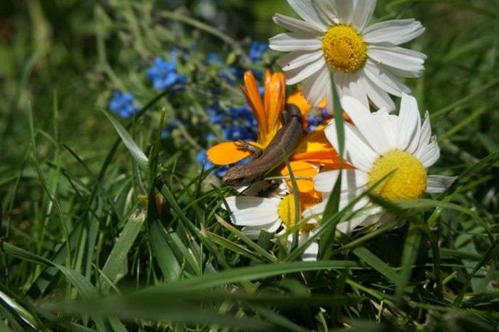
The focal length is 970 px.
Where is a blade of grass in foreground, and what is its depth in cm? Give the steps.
Pixel: (252, 273)
Edges: (141, 290), (357, 263)
Apparent span = sqrt((357 - 141)^2 + (290 - 263)^2) = 218 px
True span ≈ 5.6 cm
Depth = focal length * true span / apparent span = 970 * 5.6 / 218 = 24.9 cm
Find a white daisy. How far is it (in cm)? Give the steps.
Pixel: (383, 156)
Edges: (315, 182), (435, 136)
Apparent span = sqrt((435 - 315)^2 + (182 - 136)^2) = 129 px
True span ≈ 3.6 cm
Depth = focal length * true span / apparent span = 970 * 3.6 / 129 = 27.1 cm
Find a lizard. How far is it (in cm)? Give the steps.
Pixel: (270, 151)
Edges: (230, 185), (301, 118)
Apparent span = sqrt((301 - 230)^2 + (185 - 118)^2) = 98 px
True span ≈ 2.9 cm
Depth = focal length * true span / apparent span = 970 * 2.9 / 98 = 28.7 cm
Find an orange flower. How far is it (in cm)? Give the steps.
Pixel: (269, 128)
Edges: (242, 91), (318, 170)
Apparent span = sqrt((318 - 242)^2 + (170 - 91)^2) = 110 px
True span ≈ 3.4 cm
Depth = focal length * true span / apparent span = 970 * 3.4 / 110 = 30.0 cm
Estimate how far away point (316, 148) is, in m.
0.295
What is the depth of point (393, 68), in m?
0.288
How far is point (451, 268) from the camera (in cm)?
30.6
